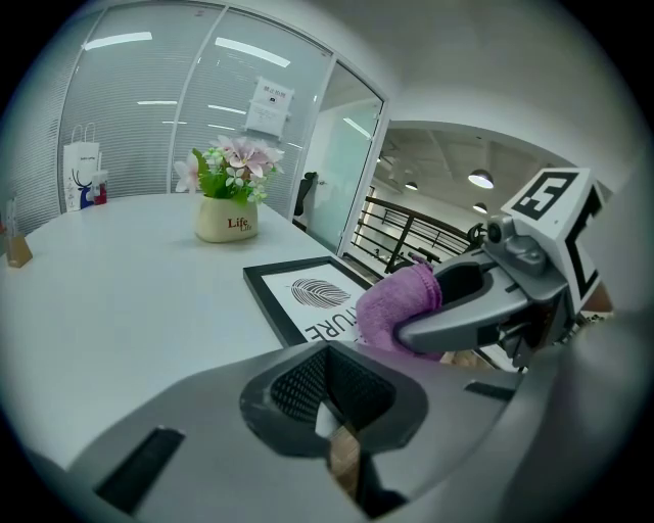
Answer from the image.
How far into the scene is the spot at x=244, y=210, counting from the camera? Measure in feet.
The camera is 0.8 feet from the spot at x=244, y=210.

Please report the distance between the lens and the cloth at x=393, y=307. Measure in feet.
Its depth is about 0.4 feet.

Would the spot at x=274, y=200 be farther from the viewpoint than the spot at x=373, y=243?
No

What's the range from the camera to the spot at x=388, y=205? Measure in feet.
Roughly 6.2 feet.

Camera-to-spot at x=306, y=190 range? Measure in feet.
Its depth is about 8.7 feet.

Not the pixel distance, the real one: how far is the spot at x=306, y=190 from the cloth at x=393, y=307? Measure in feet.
~9.6 feet

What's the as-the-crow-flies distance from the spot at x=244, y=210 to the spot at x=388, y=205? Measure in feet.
Best guess: 6.6 feet.

